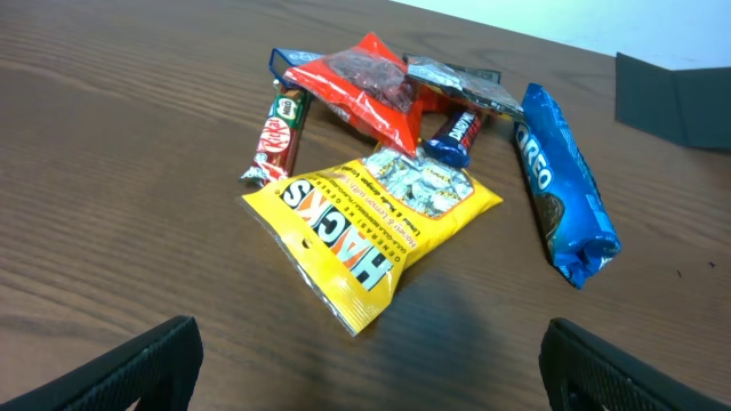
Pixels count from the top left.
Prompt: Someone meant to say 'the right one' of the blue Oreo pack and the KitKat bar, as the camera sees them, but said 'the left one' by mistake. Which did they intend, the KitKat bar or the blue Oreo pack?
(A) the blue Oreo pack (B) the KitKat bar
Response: A

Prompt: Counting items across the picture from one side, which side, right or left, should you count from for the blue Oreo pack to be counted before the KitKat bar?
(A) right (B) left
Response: A

